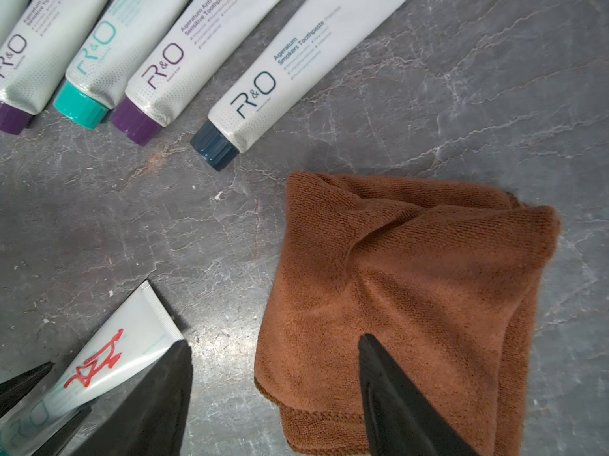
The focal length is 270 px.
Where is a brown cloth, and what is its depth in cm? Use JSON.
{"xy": [411, 270], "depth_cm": 15.7}
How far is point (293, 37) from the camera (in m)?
0.163
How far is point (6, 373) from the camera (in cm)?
22.4
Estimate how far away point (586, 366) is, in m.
0.167
